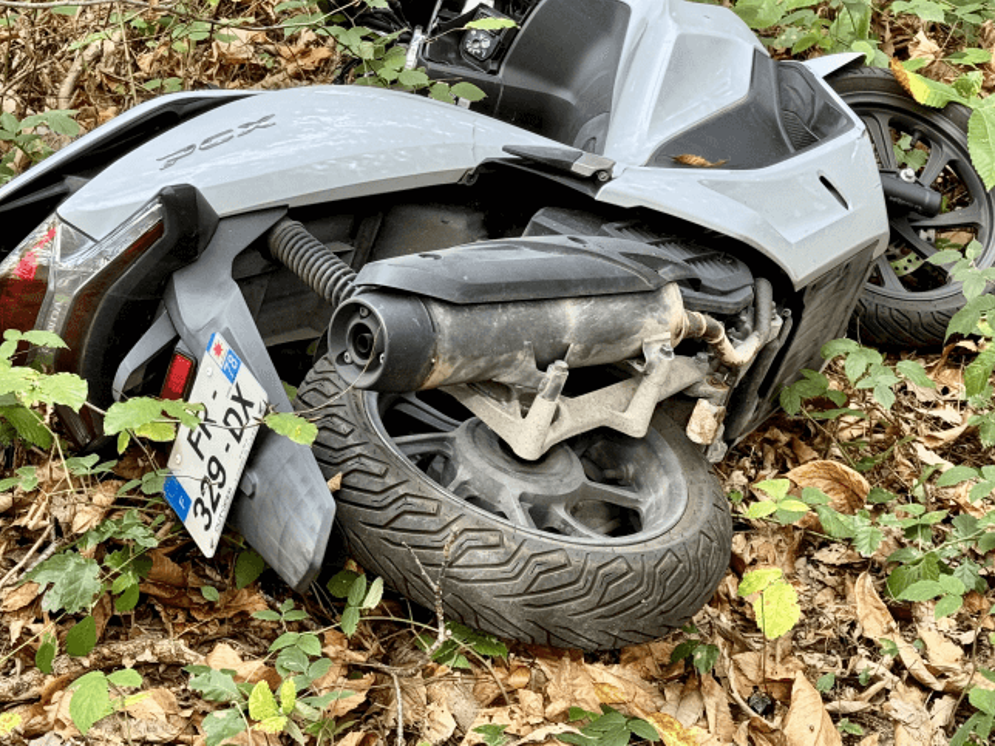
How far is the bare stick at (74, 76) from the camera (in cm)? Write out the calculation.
Edges: (100, 40), (57, 109)
Physical size ≈ 33.4 cm
Size in the image = √((100 - 57)² + (109 - 40)²) = 81 px
Focal length ≈ 1250 px
Distance from the camera = focal length × physical size / size in the image = 1250 × 33.4 / 81 = 515.4 cm
